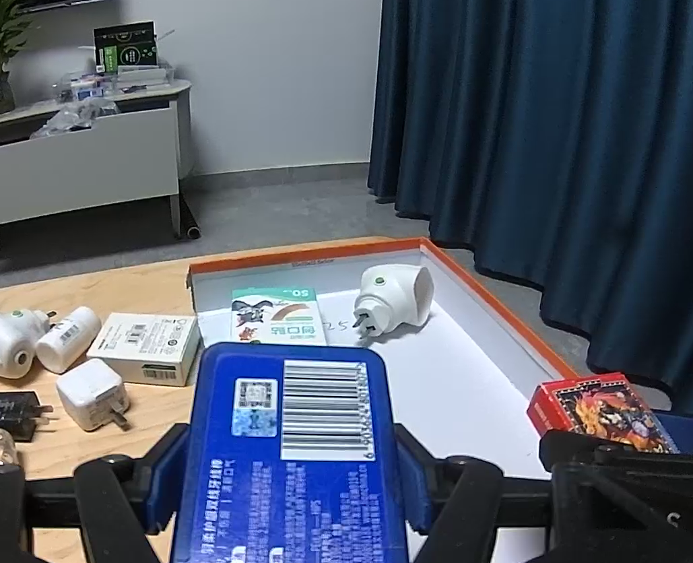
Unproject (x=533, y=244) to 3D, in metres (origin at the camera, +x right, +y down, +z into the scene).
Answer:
(0.496, -0.104, 1.273)

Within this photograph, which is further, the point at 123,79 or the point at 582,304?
the point at 123,79

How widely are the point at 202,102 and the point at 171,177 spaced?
50.0cm

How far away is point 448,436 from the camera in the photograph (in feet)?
1.075

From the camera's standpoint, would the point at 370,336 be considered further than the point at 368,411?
Yes

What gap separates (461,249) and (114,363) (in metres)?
1.279

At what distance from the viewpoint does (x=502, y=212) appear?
1278 mm

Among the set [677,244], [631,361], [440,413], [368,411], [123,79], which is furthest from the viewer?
[123,79]

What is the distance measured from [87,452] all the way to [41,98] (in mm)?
1409

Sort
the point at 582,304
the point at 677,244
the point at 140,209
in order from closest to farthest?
the point at 677,244 < the point at 582,304 < the point at 140,209

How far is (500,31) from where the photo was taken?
118.0cm

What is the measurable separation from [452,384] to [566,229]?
0.891m

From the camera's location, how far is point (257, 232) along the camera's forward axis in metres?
1.494

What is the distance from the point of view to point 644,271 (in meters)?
0.902

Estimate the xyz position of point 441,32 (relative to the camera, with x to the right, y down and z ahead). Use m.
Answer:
(0.298, -0.748, 1.366)

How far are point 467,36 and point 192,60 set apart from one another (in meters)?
0.862

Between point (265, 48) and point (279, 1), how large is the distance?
0.176m

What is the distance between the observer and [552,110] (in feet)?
3.611

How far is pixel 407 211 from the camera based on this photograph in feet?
5.426

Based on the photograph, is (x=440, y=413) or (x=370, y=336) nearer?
(x=440, y=413)

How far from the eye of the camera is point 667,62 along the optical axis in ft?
2.546

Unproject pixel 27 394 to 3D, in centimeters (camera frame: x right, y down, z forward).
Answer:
(-22.1, 7.6, 29.3)

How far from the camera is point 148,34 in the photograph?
1.313 m
